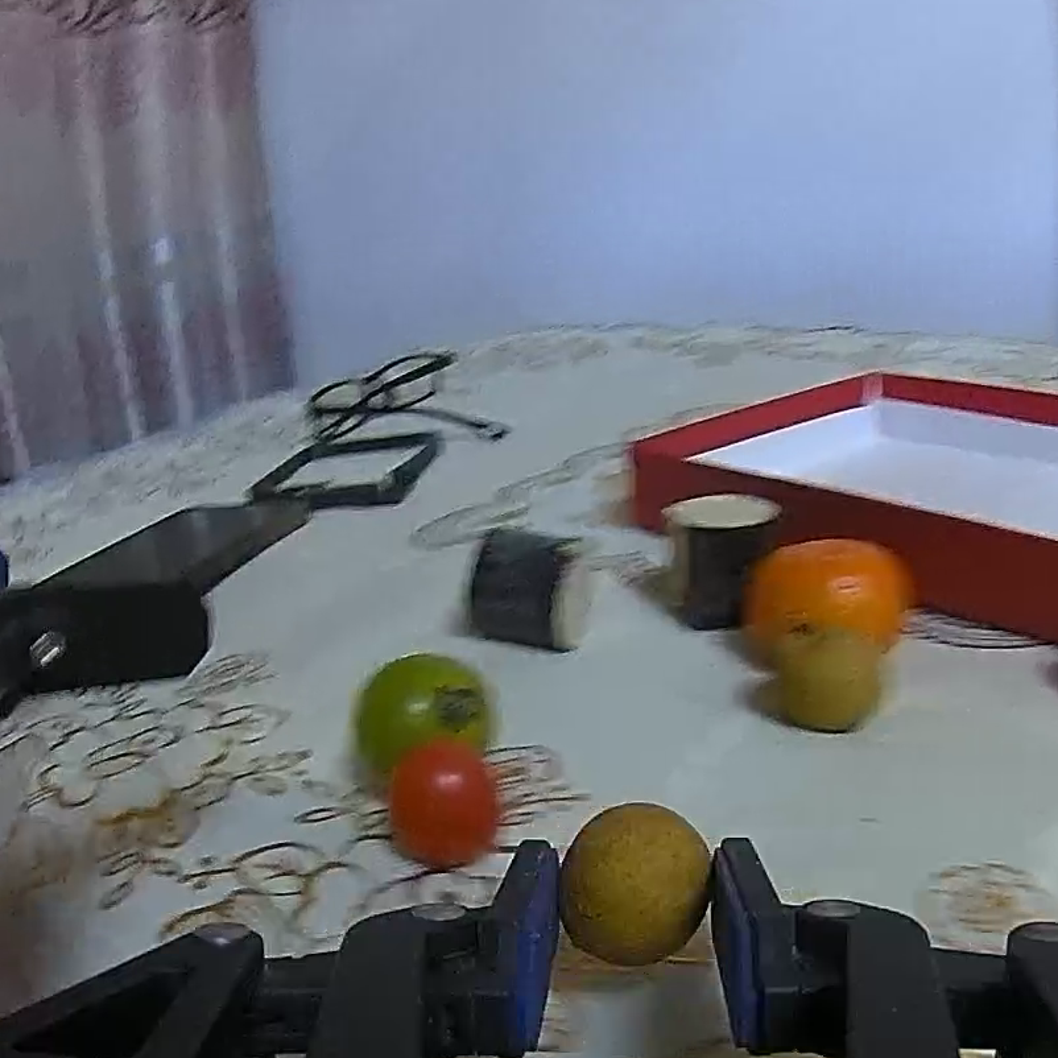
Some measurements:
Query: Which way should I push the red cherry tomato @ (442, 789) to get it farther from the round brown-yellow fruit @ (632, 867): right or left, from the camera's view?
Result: left
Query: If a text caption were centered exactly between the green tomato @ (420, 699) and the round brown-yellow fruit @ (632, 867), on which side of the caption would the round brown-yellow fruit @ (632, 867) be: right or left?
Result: right
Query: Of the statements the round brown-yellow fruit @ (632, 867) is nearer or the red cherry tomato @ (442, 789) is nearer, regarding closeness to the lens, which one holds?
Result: the round brown-yellow fruit is nearer
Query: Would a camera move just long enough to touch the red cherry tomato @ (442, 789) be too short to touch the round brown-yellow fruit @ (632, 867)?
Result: no
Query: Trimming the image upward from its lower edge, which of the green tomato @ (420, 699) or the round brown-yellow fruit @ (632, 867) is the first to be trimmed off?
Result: the round brown-yellow fruit
